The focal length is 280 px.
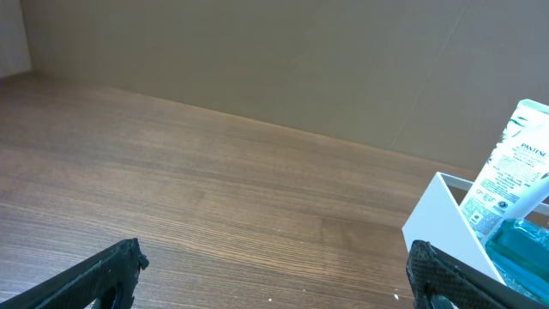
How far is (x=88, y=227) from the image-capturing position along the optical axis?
294 millimetres

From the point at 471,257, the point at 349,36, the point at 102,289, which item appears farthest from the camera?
the point at 349,36

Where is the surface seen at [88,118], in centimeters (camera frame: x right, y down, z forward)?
(-32.8, -6.6, 48.7)

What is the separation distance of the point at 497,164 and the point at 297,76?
38.3cm

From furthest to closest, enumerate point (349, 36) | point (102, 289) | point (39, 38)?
point (39, 38), point (349, 36), point (102, 289)

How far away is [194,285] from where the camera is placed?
0.265m

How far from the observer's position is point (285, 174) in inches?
18.24

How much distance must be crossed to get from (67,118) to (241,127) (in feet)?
1.001

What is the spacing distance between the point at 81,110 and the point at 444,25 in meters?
0.684

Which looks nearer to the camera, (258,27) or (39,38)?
(258,27)

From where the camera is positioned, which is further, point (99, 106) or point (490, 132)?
point (490, 132)

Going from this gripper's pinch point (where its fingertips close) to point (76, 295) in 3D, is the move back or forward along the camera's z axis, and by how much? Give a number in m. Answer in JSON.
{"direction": "back", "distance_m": 0.029}

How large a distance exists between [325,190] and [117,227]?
293 millimetres

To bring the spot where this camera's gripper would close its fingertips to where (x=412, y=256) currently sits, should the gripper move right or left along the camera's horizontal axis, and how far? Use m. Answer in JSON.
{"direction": "right", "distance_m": 0.047}

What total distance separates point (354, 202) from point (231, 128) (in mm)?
285

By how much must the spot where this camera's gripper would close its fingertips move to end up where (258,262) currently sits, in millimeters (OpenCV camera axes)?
(-17, 83, 208)

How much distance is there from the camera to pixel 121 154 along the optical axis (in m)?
0.418

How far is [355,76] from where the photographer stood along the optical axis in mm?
569

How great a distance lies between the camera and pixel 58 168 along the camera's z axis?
0.362 metres

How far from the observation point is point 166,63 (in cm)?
58.7

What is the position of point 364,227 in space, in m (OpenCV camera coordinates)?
(0.127, 0.101, 0.391)

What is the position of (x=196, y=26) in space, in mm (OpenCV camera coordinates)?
(-155, -254, 546)

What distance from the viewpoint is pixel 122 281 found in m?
0.085

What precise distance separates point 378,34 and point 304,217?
37.9cm

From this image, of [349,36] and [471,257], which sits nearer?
[471,257]

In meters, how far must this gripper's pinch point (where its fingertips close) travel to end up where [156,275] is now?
0.219

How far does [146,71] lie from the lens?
59.9 cm
